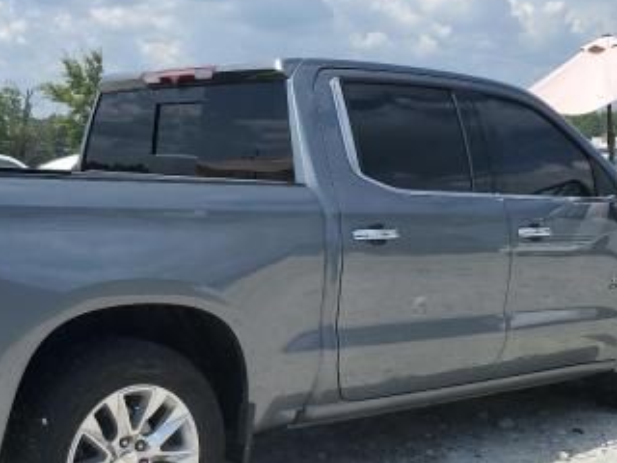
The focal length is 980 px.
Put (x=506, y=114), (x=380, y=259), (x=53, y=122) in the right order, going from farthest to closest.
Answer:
(x=53, y=122)
(x=506, y=114)
(x=380, y=259)

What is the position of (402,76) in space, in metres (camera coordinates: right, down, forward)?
(0.41, -0.69, 4.52)

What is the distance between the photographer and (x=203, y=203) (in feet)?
11.5

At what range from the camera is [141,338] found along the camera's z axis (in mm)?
3531

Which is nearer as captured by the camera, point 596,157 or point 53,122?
point 596,157

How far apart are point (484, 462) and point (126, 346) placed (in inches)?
91.3

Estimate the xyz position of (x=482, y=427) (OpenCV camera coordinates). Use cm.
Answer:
(97, 110, 556)

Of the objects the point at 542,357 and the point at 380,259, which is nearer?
the point at 380,259

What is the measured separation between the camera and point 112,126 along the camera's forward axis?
5020 millimetres

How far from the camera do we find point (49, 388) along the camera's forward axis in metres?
3.14

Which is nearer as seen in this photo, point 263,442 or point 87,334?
point 87,334

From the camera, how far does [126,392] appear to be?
3.29m

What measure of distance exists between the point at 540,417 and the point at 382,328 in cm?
208

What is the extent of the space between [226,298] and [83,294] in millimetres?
605

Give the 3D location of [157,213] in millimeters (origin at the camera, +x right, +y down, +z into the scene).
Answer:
(-524, -65, 3367)

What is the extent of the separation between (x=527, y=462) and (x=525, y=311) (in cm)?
76

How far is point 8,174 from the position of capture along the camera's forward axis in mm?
3117

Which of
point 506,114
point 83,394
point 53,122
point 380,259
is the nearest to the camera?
point 83,394

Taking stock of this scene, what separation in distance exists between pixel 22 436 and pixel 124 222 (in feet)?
2.60

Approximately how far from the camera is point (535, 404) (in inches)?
241

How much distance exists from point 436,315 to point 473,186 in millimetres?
678

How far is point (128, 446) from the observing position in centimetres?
331

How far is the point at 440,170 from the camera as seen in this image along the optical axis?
4.55 meters
